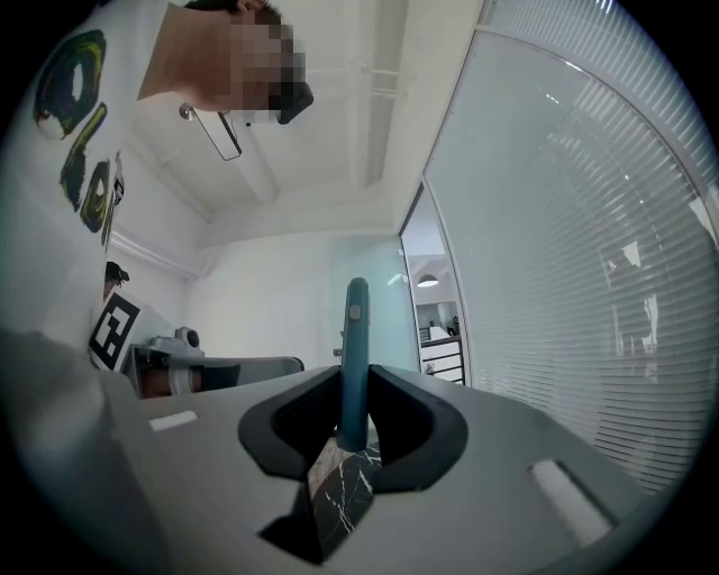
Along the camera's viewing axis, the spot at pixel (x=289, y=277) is 6.4 feet out.
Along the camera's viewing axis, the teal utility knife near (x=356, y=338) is 0.3 feet out.
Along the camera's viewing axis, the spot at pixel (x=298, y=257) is 6.7 feet out.
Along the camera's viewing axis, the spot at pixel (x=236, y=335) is 5.6 feet out.
